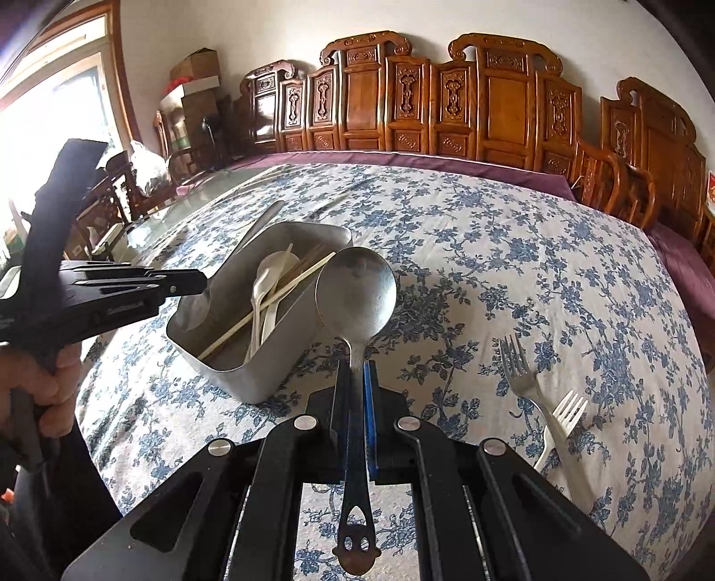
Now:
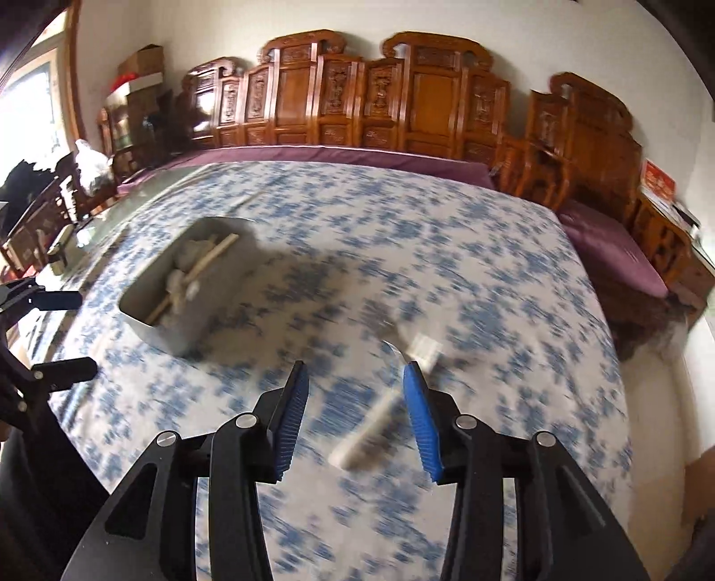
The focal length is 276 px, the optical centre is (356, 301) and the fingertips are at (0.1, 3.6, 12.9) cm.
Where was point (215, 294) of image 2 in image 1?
[303, 322]
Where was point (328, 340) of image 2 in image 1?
[459, 394]
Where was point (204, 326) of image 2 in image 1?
[290, 365]
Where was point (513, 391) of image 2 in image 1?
[639, 449]
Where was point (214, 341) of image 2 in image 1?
[302, 387]
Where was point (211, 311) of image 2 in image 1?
[299, 346]
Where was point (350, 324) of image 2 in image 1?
[482, 373]
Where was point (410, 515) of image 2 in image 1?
out of view
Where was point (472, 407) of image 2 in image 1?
[605, 472]
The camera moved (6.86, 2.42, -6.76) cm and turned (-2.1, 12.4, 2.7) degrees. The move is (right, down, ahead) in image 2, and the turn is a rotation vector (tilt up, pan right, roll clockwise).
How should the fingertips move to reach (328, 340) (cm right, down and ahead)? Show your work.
In image 1: (459, 394)
Lens distortion: too large to triangulate
Estimated depth ≈ 28.5 cm
Right of the camera = (x − centre x) × depth ÷ focal length = (328 − 356) × 28.5 ÷ 276 = -2.9 cm
Down from the camera = (y − centre y) × depth ÷ focal length = (340 − 301) × 28.5 ÷ 276 = 4.0 cm
Offset = (right, down, depth) − fingertips = (-2.9, 4.0, 28.5) − (0.1, 3.6, 12.9) = (-3.0, 0.4, 15.6) cm
Between the fingers? no
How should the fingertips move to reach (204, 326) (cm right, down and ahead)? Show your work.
In image 1: (290, 365)
Lens distortion: noticeable, but triangulation still works here
With the camera's turn undone = (290, 365) rotated by (2.1, -12.4, -2.7) degrees = (226, 364)
Parallax in y = 364 − 326 = 38 px
Pixels from centre = 364 − 301 = 63 px
Depth = (focal length × move down − pixels from centre × move ahead) ÷ parallax = (276 × 2.42 − 63 × (-6.76)) ÷ 38 = (667.92 − (-425.88)) ÷ 38 = 1093.8 ÷ 38 = 28.8 cm
Right of the camera ≈ -17.8 cm
Down from the camera ≈ 2.9 cm
Offset = (right, down, depth) − fingertips = (-17.8, 2.9, 28.8) − (0.1, 3.6, 12.9) = (-17.9, -0.7, 15.9) cm
Between the fingers? no
